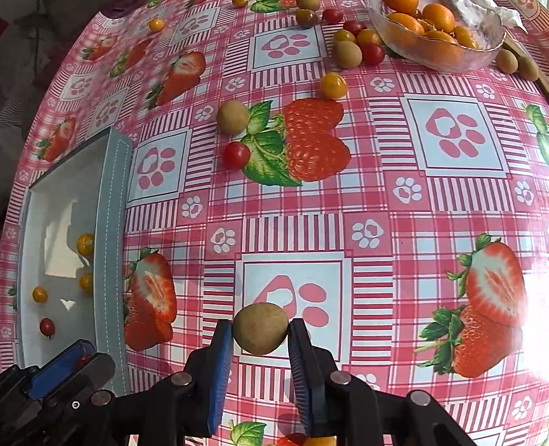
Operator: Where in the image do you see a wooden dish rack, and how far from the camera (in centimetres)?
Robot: I can't tell, because I don't see any wooden dish rack.
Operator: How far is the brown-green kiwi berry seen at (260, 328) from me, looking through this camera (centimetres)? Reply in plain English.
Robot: From the viewpoint of this photo, the brown-green kiwi berry seen at (260, 328) is 10.6 centimeters away.
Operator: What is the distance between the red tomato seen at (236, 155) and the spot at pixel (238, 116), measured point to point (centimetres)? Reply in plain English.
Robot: The vector from the red tomato seen at (236, 155) to the spot at pixel (238, 116) has a length of 3.3 centimeters.
